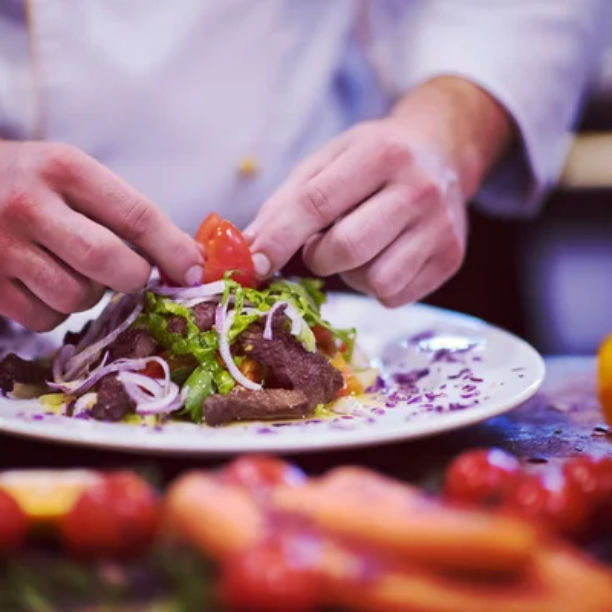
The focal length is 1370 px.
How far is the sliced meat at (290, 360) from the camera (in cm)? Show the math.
Opposite edges: (245, 330), (337, 395)
Real size ≈ 5.3 cm
Size in pixels = √((337 - 245)² + (395 - 330)²) = 113 px
Distance = focal length × real size / size in pixels = 1370 × 5.3 / 113 = 64.3 cm
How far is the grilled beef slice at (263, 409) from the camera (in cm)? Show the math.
Opposite edges: (202, 410), (309, 400)
Real size ≈ 4.7 cm
Size in pixels = √((309 - 202)² + (410 - 400)²) = 107 px
Distance = focal length × real size / size in pixels = 1370 × 4.7 / 107 = 60.2 cm
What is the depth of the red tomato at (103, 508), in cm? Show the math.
Opposite edges: (60, 520), (159, 520)
Real size ≈ 3.1 cm
Size in pixels = 159 - 60 = 99 px
Distance = focal length × real size / size in pixels = 1370 × 3.1 / 99 = 42.9 cm
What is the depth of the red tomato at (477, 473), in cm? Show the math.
Opposite edges: (445, 472), (521, 472)
Real size ≈ 2.6 cm
Size in pixels = 521 - 445 = 76 px
Distance = focal length × real size / size in pixels = 1370 × 2.6 / 76 = 46.9 cm
